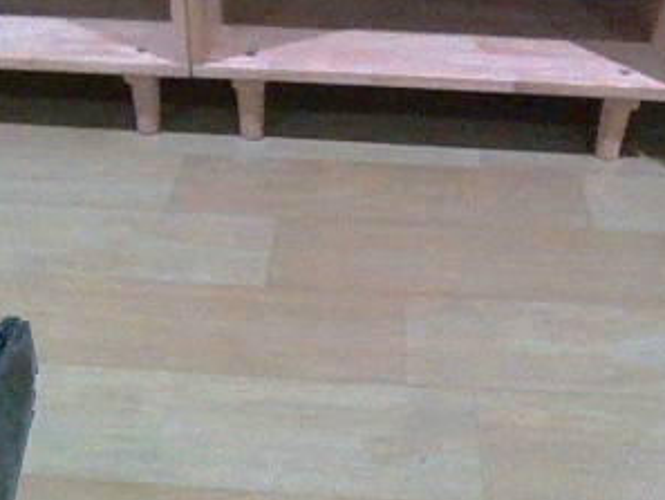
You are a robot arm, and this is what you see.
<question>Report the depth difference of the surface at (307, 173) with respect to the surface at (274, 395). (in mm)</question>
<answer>278 millimeters</answer>
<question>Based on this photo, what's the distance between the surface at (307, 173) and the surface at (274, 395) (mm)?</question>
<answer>357 millimeters</answer>
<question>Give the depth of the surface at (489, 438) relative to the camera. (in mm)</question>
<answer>784 millimeters</answer>
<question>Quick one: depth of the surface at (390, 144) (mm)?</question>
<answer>1154 millimeters</answer>
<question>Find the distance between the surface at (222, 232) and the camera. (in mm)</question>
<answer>1003 millimeters</answer>
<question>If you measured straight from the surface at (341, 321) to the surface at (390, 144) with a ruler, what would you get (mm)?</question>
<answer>339 millimeters</answer>
